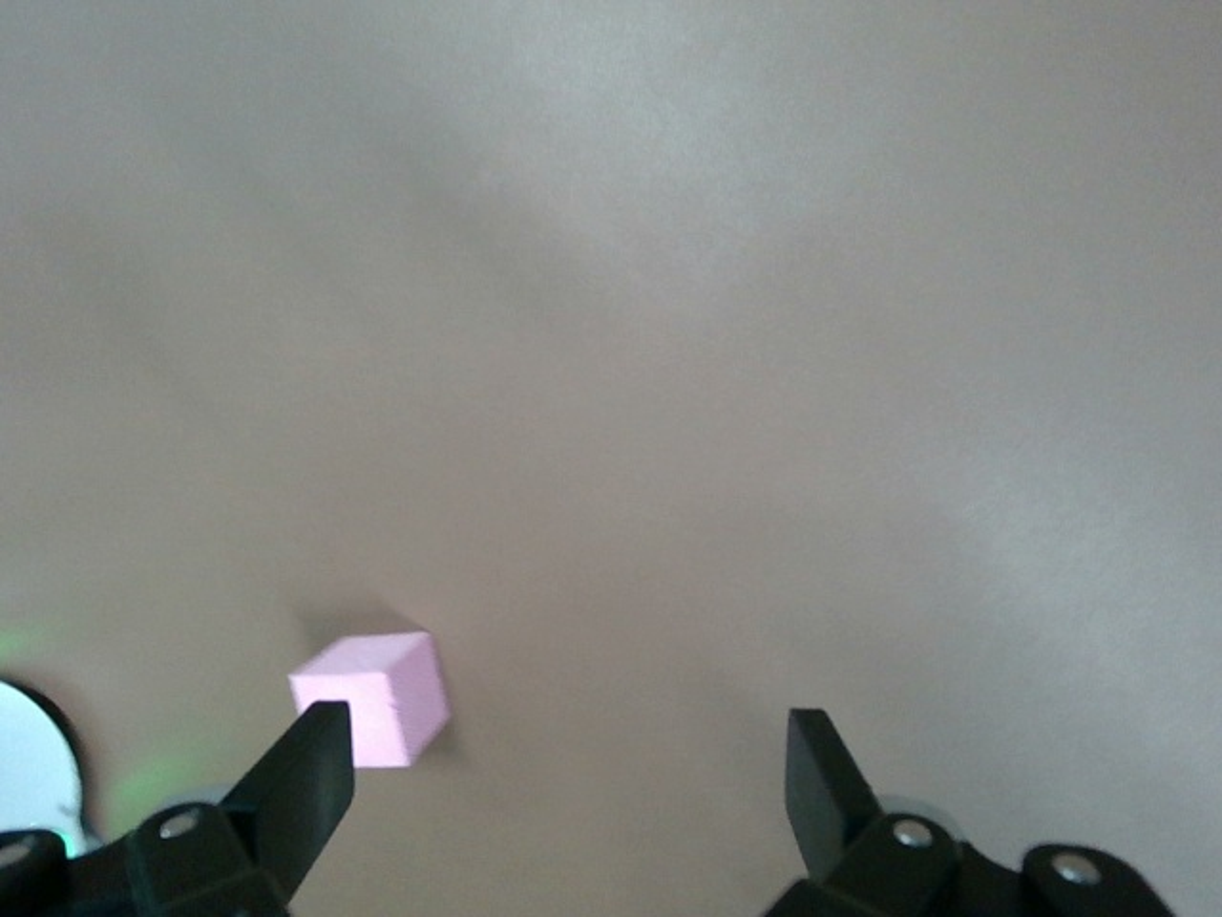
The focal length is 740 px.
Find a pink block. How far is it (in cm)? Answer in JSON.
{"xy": [388, 673], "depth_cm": 42.3}
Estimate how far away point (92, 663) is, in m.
0.541
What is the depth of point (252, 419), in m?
0.480
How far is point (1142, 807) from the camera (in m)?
0.408
